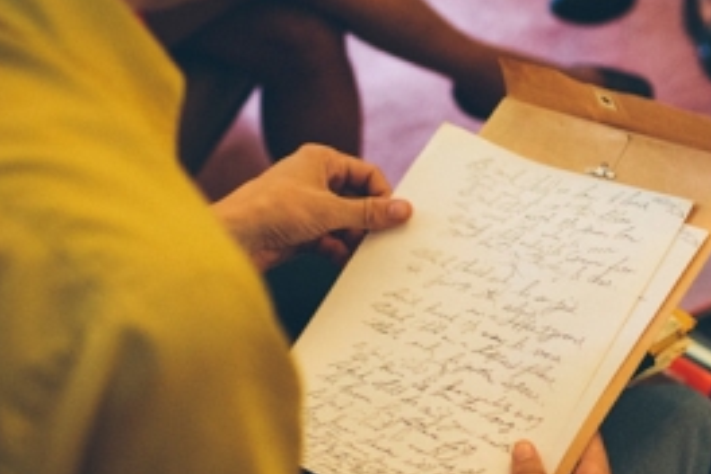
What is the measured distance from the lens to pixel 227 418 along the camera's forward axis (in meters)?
0.48

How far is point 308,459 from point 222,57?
0.65 metres

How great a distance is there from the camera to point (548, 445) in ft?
2.51

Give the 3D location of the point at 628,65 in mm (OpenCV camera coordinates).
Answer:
(422, -265, 1942)

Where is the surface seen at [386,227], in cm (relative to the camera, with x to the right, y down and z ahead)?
(2, -1, 92)

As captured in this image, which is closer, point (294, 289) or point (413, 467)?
point (413, 467)

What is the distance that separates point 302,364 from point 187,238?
15.3 inches

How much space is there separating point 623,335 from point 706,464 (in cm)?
11

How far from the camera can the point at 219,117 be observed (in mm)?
1370

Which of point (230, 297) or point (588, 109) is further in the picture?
point (588, 109)

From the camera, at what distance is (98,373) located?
0.46m

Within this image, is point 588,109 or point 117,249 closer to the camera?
point 117,249

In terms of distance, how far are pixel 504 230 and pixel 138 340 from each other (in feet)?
1.58

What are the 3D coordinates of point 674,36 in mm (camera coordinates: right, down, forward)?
(504, -318, 1978)

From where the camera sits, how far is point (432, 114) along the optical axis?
6.35 feet

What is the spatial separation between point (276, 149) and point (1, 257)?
0.97 metres

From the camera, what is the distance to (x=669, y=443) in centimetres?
82

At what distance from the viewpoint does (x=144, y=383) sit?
461 millimetres

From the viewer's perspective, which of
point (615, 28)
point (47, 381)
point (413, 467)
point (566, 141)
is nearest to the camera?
point (47, 381)

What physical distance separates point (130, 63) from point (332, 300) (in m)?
0.34

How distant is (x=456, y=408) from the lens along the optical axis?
0.80 metres

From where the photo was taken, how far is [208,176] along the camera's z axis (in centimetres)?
189

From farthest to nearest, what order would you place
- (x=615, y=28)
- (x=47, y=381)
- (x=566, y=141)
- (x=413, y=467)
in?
(x=615, y=28) → (x=566, y=141) → (x=413, y=467) → (x=47, y=381)
